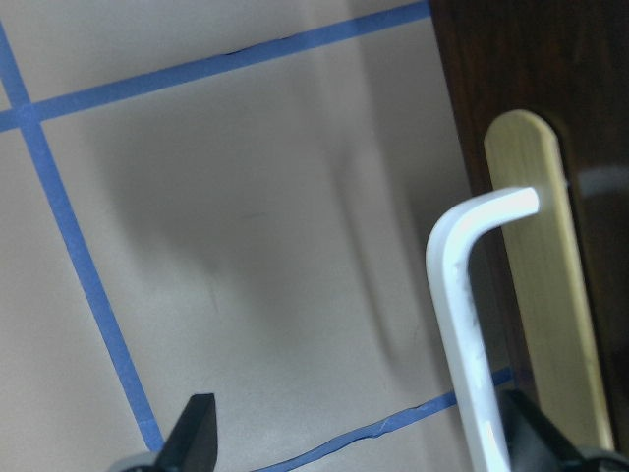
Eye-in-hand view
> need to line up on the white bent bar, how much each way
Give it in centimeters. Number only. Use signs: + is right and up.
[2.9, 6.2]
